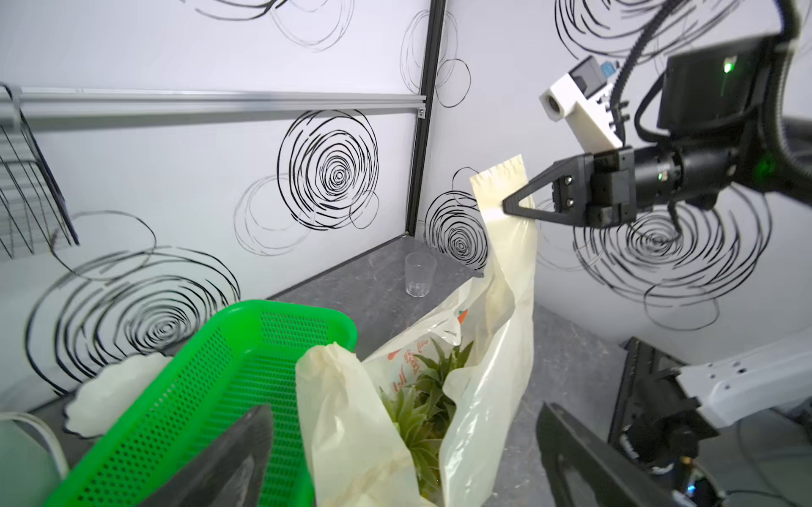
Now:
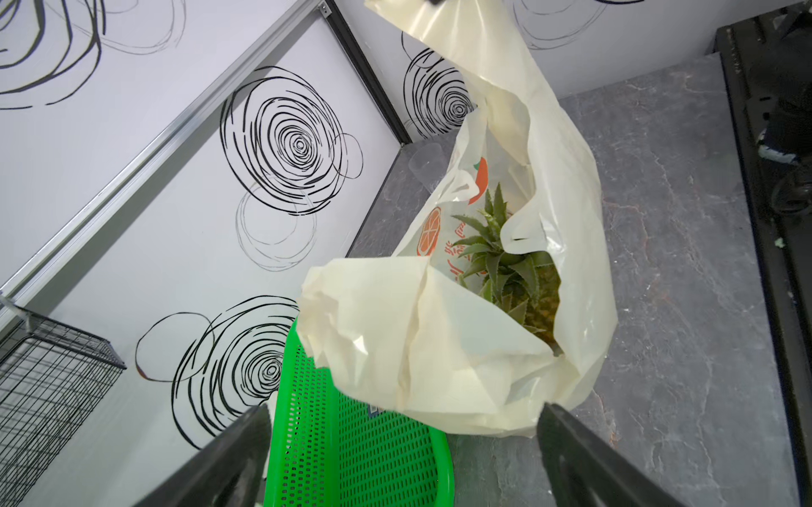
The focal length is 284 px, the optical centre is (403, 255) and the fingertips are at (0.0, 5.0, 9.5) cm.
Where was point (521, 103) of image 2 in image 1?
[513, 302]
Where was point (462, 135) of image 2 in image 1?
[465, 289]
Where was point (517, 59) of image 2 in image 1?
[527, 276]
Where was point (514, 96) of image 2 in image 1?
[512, 295]
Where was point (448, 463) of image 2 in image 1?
out of view
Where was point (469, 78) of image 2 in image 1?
[494, 263]
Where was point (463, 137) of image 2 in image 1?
[465, 291]
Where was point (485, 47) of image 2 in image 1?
[516, 259]
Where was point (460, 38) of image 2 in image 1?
[508, 246]
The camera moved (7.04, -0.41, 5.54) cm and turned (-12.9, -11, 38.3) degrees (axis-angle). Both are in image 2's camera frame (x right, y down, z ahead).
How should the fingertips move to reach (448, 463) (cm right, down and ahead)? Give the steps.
Same point in image 1: out of view, so can't triangulate
Depth by eye ≈ 28.7 cm
Right of the camera ≈ 4.6 cm
Down from the camera ≈ 19.6 cm
From the fingertips = (right, down, depth) − fingertips = (4.6, 19.6, 28.7) − (0.0, 5.0, 9.5) = (4.6, 14.6, 19.2) cm
Between the fingers? no
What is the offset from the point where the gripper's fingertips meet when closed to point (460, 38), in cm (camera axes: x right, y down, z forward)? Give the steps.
Same point in image 1: (508, 246)
Lens distortion: small
Corrected for the turn = (508, 246) rotated by (12.9, 11, -38.3) degrees = (524, 87)
Parallax in x = 524 − 460 = 64 px
Pixels from centre = 524 − 403 = 121 px
Depth = (focal length × move right − pixels from centre × move ahead) / parallax = (284 × 7.04 − 121 × 5.54) / 64 = (1999.36 − 670.34) / 64 = 1329.02 / 64 = 20.8 cm
Right of the camera ≈ 4.2 cm
Down from the camera ≈ -14.9 cm
From the fingertips = (right, down, depth) − fingertips = (4.2, -14.9, 20.8) − (0.0, 5.0, 9.5) = (4.2, -19.9, 11.3) cm
Between the fingers? no
